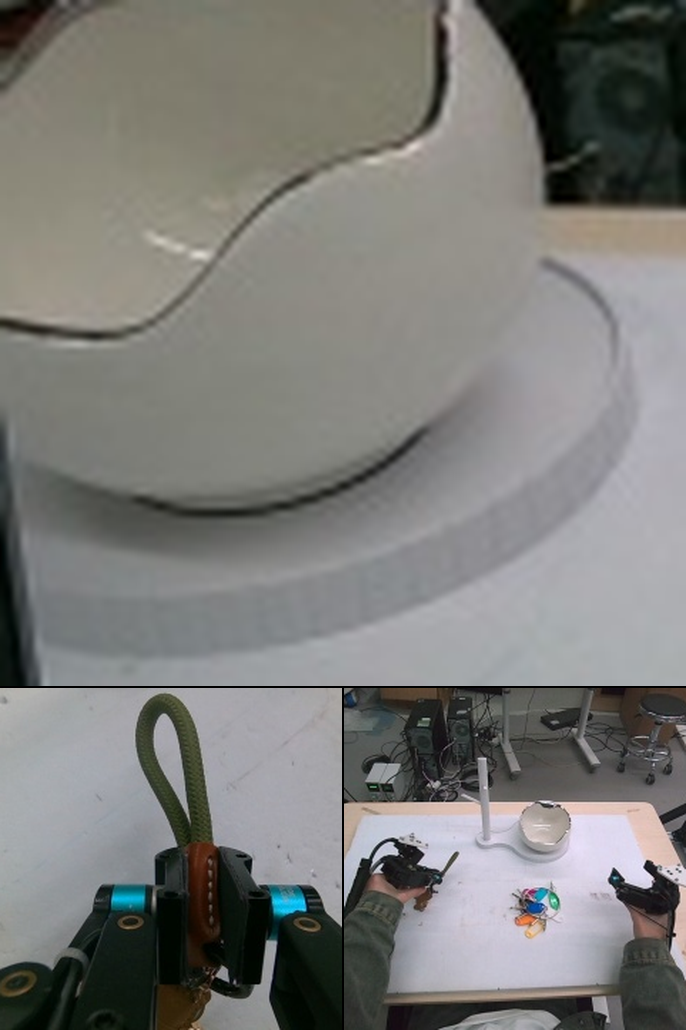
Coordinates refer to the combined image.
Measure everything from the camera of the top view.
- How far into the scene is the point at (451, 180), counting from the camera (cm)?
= 27.5
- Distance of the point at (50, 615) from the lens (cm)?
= 30.7
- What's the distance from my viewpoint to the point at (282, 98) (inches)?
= 13.8
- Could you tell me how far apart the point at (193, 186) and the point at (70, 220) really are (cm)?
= 3.0
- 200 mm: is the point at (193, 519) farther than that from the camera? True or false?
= True.
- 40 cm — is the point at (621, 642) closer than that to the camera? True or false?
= True.
